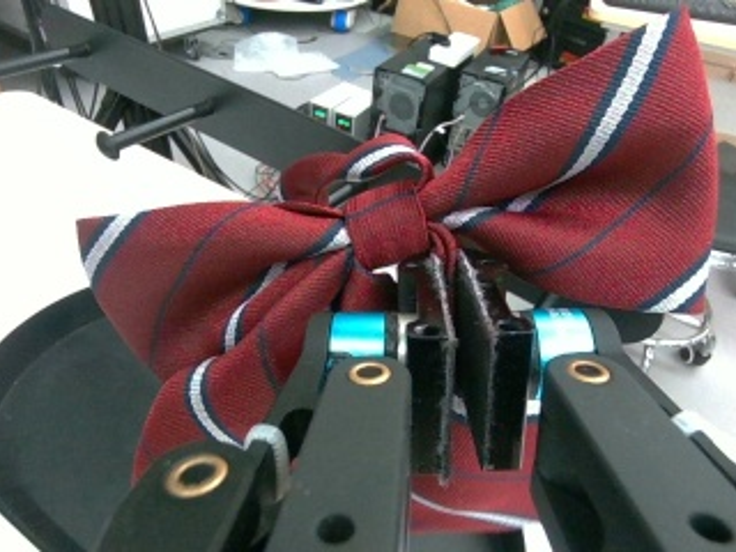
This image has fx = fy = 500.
depth at the spot at (49, 357) - 303 millimeters.
estimated depth of the spot at (341, 399) - 65 millimeters.
the spot at (640, 417)–the tray at (33, 449) distance - 296 millimeters.
depth of the tray at (33, 449) - 263 millimeters.
Euclidean the spot at (382, 497)–the spot at (341, 399) - 17 millimeters.
front-most of the spot at (640, 417), the spot at (665, 49) - The spot at (640, 417).
estimated depth of the spot at (382, 497) - 50 millimeters.
